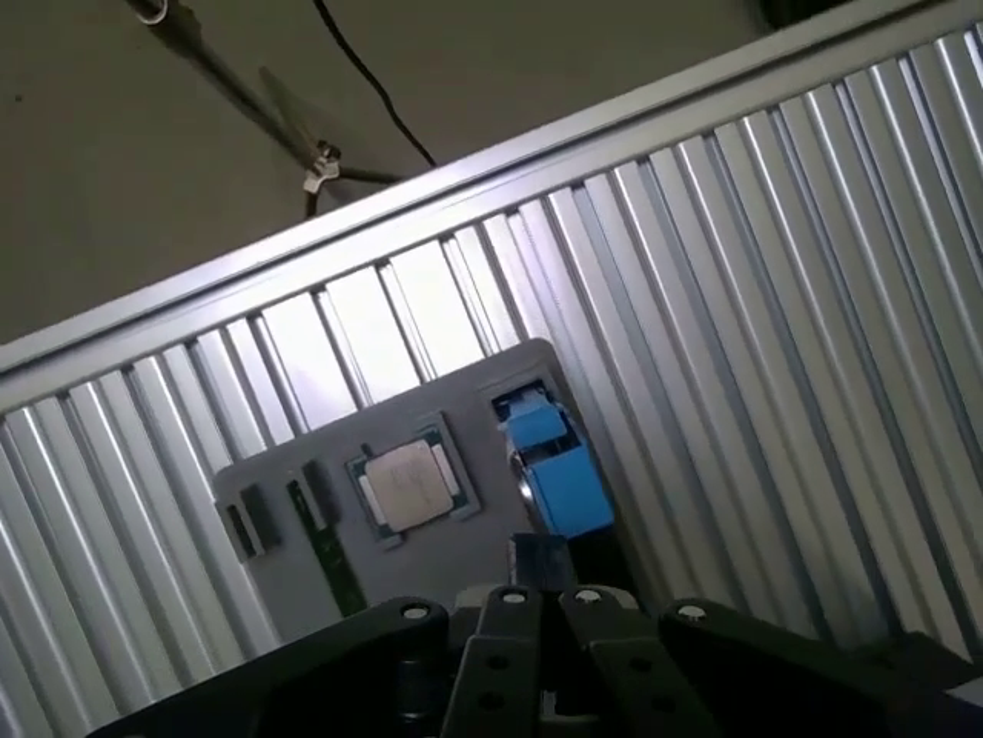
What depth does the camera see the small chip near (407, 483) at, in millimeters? 324 millimeters
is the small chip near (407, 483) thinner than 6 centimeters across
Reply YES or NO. YES
